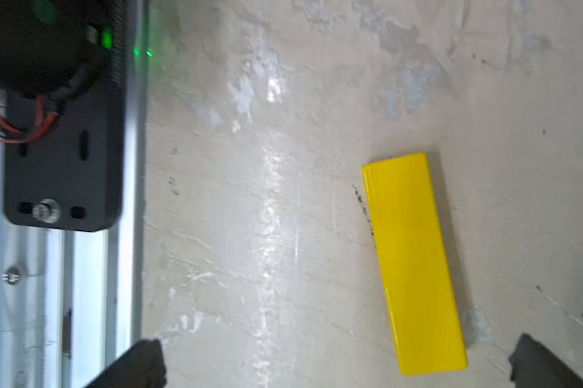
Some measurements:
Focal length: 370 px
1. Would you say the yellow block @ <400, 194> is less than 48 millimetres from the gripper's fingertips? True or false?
False
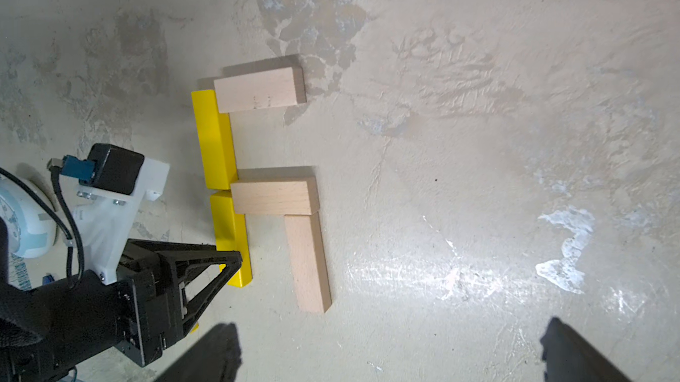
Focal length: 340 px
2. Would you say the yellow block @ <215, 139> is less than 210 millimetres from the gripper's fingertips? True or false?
False
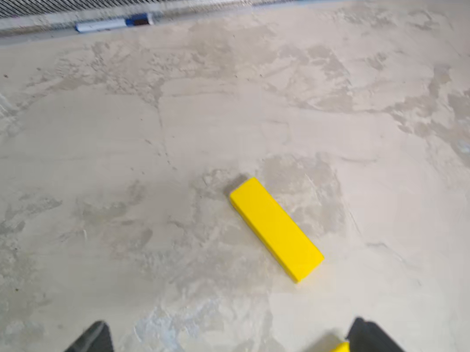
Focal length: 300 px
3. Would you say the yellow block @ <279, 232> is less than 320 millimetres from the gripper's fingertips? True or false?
True
